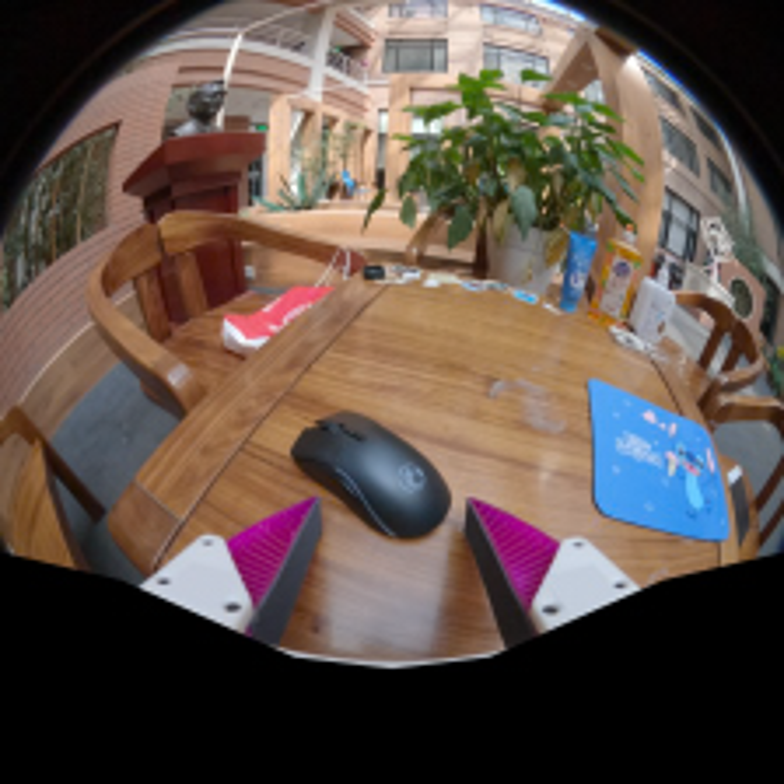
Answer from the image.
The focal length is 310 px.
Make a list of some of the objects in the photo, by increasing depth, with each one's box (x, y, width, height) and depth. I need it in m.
black computer mouse: [290, 413, 162, 126]; 0.186 m
wooden chair: [88, 210, 252, 206]; 0.339 m
blue tube: [560, 231, 38, 81]; 0.442 m
yellow bottle: [588, 228, 56, 98]; 0.467 m
red plastic bag: [224, 287, 108, 67]; 0.572 m
green potted plant: [332, 122, 32, 50]; 4.774 m

